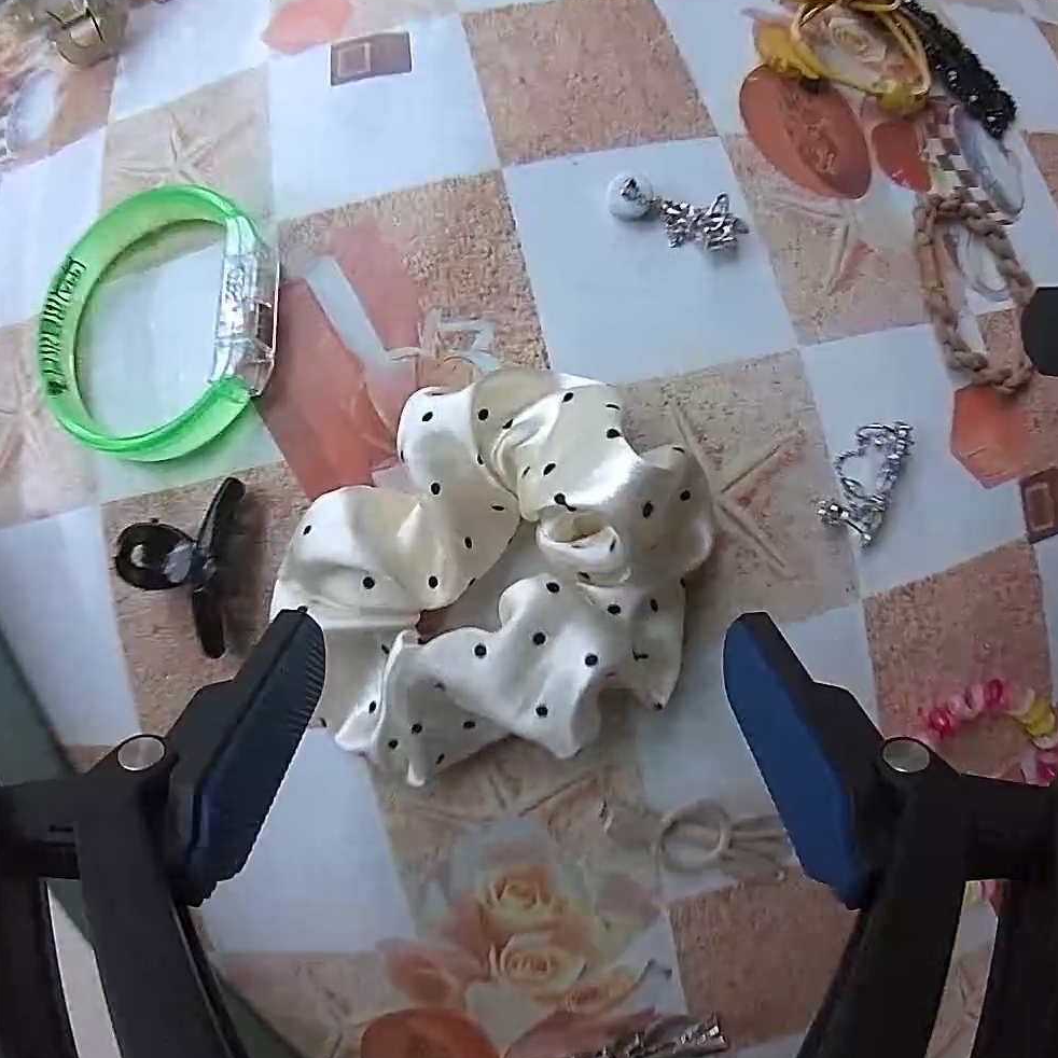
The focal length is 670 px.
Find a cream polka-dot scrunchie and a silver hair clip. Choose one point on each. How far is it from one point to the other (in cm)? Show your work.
Cream polka-dot scrunchie: pixel (498, 455), depth ~ 13.5 cm
Silver hair clip: pixel (863, 509), depth ~ 15.3 cm
Difference in the image plane ~ 9.3 cm
Depth difference = 15.3 - 13.5 = 1.8 cm
Straight-line distance = sqrt(difference in the image plane**2 + depth difference**2) = sqrt(9.3**2 + 1.8**2) = 9.5 cm
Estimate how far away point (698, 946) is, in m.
0.134
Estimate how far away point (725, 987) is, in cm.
13.1
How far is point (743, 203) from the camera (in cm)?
16.7
